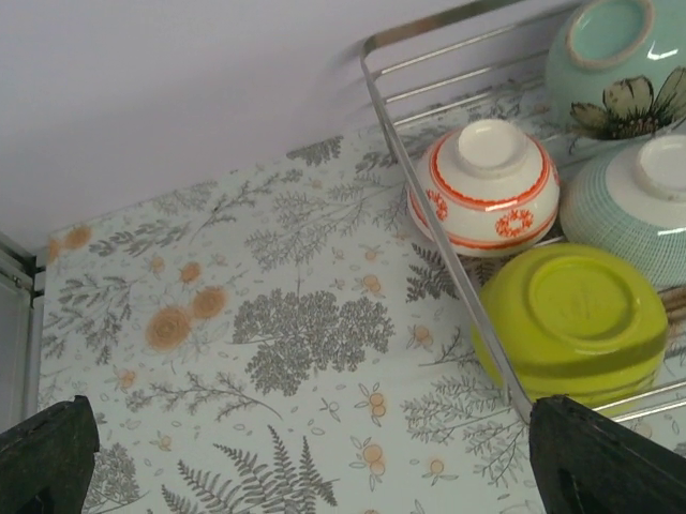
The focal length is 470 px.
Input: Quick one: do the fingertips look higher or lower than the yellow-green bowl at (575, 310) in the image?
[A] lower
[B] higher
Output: A
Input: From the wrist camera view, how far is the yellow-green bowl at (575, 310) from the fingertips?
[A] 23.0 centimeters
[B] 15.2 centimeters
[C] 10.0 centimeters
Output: A
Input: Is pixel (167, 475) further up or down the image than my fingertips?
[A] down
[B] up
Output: A
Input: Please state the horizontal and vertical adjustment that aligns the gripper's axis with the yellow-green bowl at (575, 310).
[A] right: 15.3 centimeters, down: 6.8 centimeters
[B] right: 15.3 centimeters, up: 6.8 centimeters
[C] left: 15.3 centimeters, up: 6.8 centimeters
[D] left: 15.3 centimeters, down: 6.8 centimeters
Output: A
